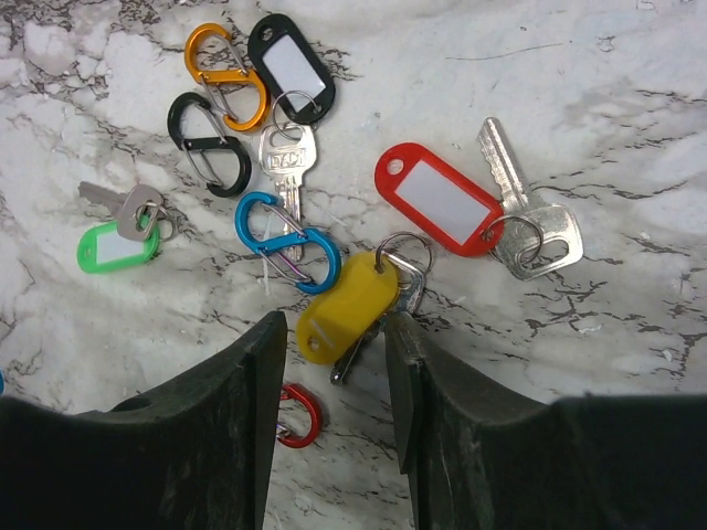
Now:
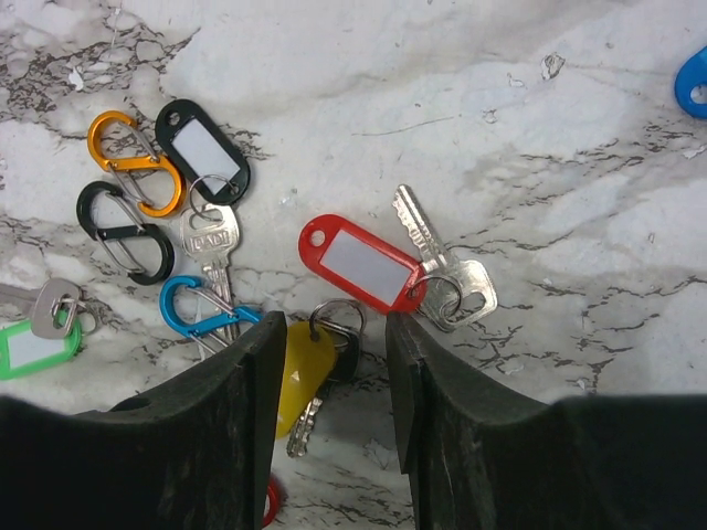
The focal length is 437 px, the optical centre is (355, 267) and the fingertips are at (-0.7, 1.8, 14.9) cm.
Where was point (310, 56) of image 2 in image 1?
out of view
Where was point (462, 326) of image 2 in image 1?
[538, 274]
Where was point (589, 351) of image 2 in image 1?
[683, 320]
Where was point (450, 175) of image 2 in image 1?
[548, 108]
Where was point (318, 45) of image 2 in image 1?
out of view
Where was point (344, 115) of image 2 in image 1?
[440, 37]
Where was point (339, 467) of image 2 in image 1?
[385, 402]
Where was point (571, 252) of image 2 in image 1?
[680, 205]
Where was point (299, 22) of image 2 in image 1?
out of view
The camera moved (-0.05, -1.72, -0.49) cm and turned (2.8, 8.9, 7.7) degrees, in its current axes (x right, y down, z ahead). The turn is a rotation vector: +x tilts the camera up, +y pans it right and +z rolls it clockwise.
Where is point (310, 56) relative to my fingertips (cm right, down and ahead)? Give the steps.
In image 1: out of view, so can't triangulate
Depth ~ 15.8 cm
Right of the camera = (x - centre x) * depth / focal length = (310 - 355) * 15.8 / 437 = -1.6 cm
Down from the camera = (y - centre y) * depth / focal length = (56 - 267) * 15.8 / 437 = -7.6 cm
From the fingertips = (right, down, depth) - fingertips = (-1.6, -7.6, 15.8) - (-0.7, 1.8, 14.9) = (-0.9, -9.4, 0.9) cm
Would the fingertips close on that exact spot? no
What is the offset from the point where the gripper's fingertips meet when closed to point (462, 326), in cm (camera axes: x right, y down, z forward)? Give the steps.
In image 1: (538, 274)
Lens distortion: small
Without the rotation = (538, 274) rotated by (-2.8, -8.9, -7.7) degrees = (464, 276)
Shift in y = 276 - 326 = -50 px
Pixels from centre = 276 - 267 = 9 px
Depth = (focal length * move down - pixels from centre * move ahead) / shift = (437 * (-1.72) - 9 * (-0.49)) / (-50) = (-751.64 - (-4.41)) / (-50) = -747.23 / (-50) = 14.9 cm
Right of the camera = (x - centre x) * depth / focal length = (462 - 355) * 14.9 / 437 = 3.6 cm
Down from the camera = (y - centre y) * depth / focal length = (326 - 267) * 14.9 / 437 = 2.0 cm
From the fingertips = (right, down, depth) - fingertips = (3.6, 2.0, 14.9) - (-0.7, 1.8, 14.9) = (4.3, 0.2, 0.0) cm
Would the fingertips close on that exact spot? maybe
